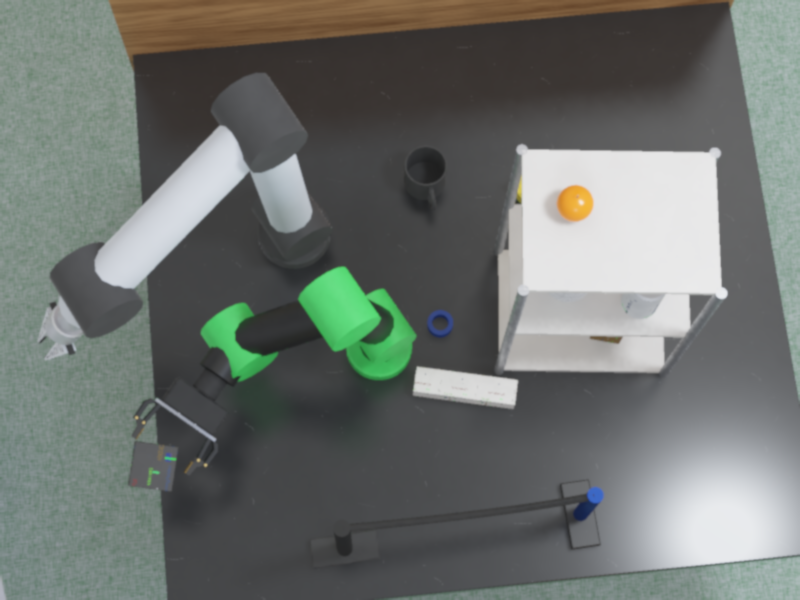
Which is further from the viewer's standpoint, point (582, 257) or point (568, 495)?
point (568, 495)

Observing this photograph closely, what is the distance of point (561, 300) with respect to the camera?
2864mm

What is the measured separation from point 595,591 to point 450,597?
32.5 cm

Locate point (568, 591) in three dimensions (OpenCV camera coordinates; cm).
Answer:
(37.7, 65.2, 363.1)

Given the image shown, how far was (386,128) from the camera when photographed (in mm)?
3253

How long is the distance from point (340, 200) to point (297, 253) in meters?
0.174

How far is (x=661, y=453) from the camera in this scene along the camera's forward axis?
3078 millimetres

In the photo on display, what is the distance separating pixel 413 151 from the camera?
3.152m

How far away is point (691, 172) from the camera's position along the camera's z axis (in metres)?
2.653

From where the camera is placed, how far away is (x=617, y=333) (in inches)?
112.33

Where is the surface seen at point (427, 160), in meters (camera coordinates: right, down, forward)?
(0.055, -0.277, 3.222)

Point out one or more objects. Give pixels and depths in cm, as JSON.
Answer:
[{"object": "box", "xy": [465, 387], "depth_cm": 306.9}]

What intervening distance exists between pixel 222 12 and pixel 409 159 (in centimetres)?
46.1

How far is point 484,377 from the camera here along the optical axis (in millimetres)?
3075

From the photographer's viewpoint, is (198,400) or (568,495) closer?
(198,400)

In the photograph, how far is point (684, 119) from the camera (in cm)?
326.8

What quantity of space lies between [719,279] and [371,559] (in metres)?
0.862

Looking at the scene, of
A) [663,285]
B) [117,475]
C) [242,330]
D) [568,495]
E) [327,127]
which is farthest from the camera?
[117,475]
